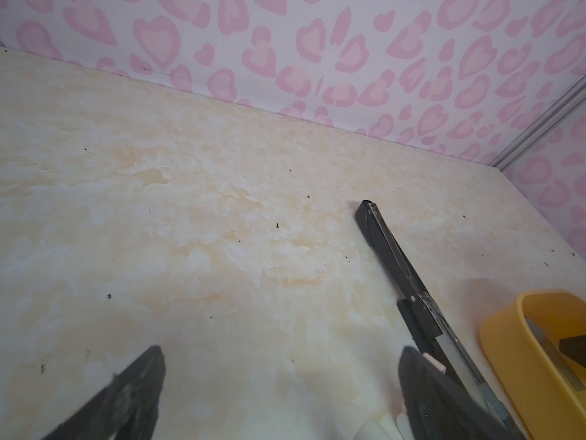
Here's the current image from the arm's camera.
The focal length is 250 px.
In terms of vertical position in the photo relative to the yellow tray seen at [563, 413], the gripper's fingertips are further up.
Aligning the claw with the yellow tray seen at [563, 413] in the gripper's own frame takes 0.262 metres right and 0.162 metres down.
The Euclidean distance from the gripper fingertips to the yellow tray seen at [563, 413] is 0.314 metres.
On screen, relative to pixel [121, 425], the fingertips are higher.
